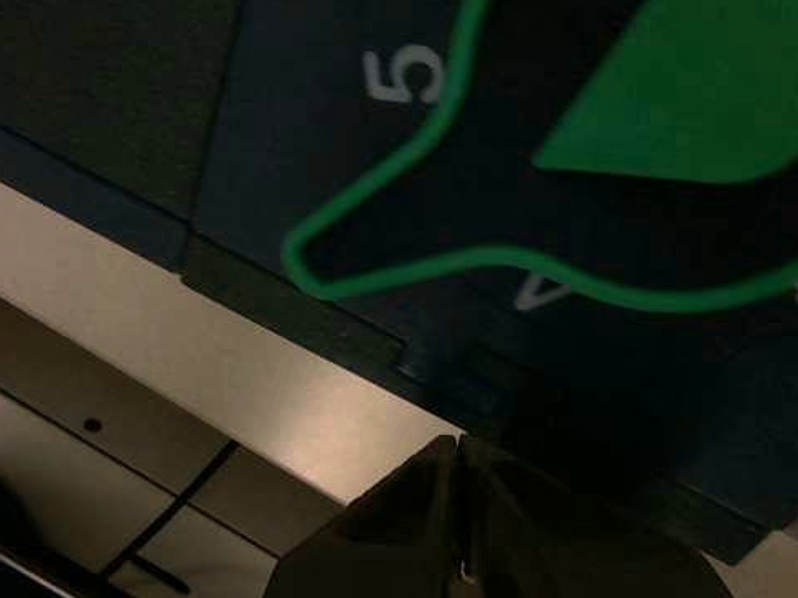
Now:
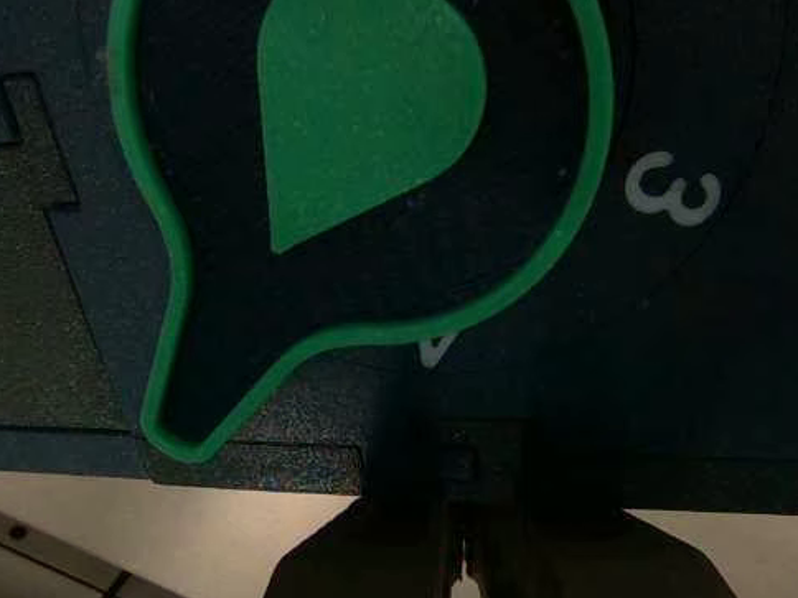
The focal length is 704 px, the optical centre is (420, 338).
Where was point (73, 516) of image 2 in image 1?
[192, 364]
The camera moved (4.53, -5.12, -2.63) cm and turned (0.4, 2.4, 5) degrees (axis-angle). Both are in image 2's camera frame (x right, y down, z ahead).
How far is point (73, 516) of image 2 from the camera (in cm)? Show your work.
Same point in image 1: (192, 364)
Lens distortion: small
With the camera's turn undone = (192, 364) rotated by (-0.4, -2.4, -5) degrees = (162, 391)
Parallax in y = 391 - 516 = -125 px
Pixels from centre = 391 - 338 = 53 px
Depth = (focal length * move down - pixels from centre * move ahead) / parallax = (704 * (-5.12) - 53 * (-2.63)) / (-125) = (-3604.48 - (-139.39)) / (-125) = -3465.09 / (-125) = 27.7 cm
